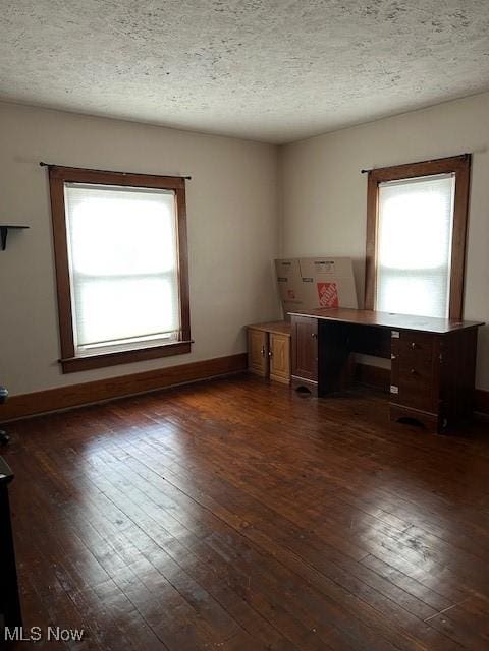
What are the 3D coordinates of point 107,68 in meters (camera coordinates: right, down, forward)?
(-0.93, -1.74, 3.27)

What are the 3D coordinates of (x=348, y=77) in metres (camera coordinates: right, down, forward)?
(0.76, -1.82, 3.54)

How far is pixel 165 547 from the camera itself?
2.35m

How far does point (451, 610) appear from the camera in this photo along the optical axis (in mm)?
1902

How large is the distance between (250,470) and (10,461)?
1.70 m

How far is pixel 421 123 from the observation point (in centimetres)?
436

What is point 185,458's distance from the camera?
3.38 metres

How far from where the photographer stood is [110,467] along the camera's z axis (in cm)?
328

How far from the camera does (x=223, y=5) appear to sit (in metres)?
2.43

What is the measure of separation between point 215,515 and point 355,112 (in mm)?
3718

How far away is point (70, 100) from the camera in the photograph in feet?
13.0

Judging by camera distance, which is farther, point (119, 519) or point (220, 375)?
point (220, 375)

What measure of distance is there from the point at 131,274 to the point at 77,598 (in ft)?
10.6

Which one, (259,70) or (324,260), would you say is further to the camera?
(324,260)

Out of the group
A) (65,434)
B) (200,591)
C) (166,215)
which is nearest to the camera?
(200,591)

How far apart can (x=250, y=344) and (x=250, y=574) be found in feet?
12.0

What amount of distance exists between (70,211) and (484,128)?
358 cm

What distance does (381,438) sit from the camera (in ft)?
12.0

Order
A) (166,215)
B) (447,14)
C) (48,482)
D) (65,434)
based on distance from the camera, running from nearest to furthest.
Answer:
(447,14), (48,482), (65,434), (166,215)

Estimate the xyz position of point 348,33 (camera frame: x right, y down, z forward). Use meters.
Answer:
(0.60, -1.69, 2.79)

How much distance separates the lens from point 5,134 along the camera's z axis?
397 cm

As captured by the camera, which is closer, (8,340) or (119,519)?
(119,519)

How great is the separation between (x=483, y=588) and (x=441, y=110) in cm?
374
